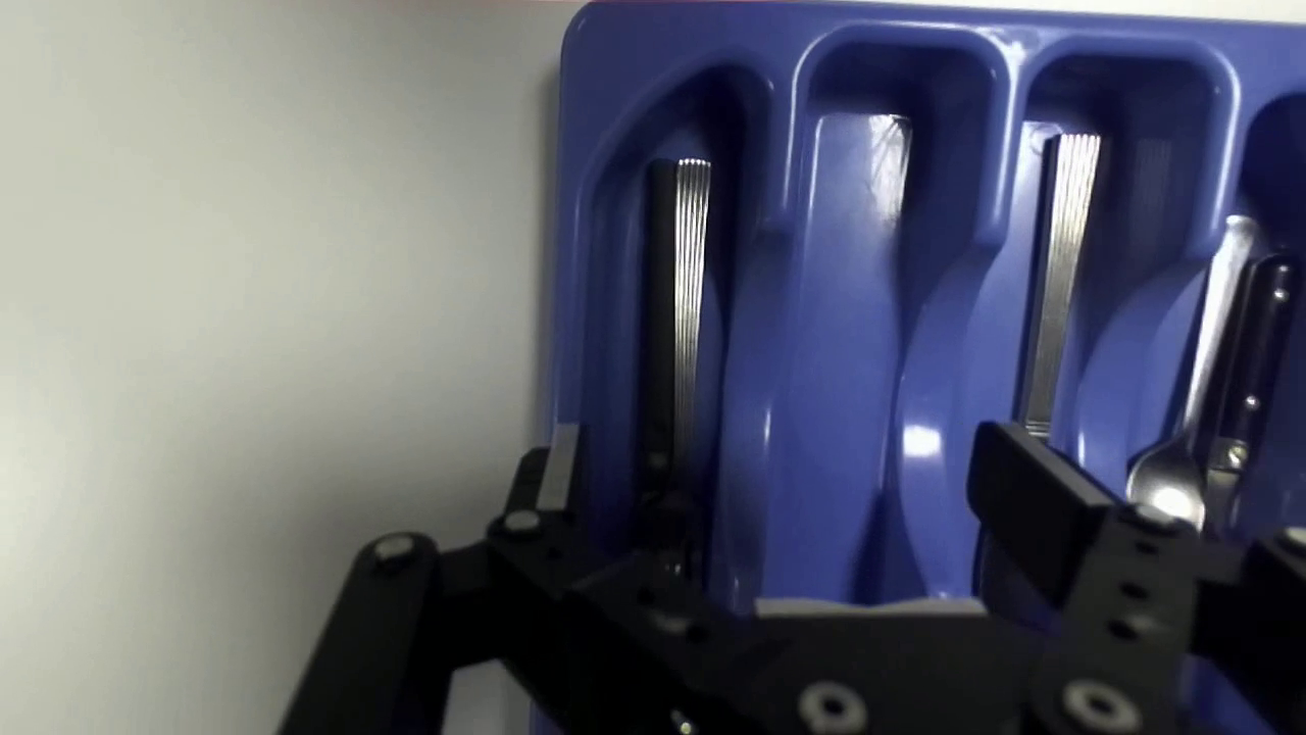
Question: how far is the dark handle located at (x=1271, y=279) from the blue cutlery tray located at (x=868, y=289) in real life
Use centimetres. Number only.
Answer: 14.3

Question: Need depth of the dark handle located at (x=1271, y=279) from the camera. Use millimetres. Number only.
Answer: 256

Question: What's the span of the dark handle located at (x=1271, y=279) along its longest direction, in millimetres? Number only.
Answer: 71

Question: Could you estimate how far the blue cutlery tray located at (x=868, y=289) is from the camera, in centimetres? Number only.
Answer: 27.3

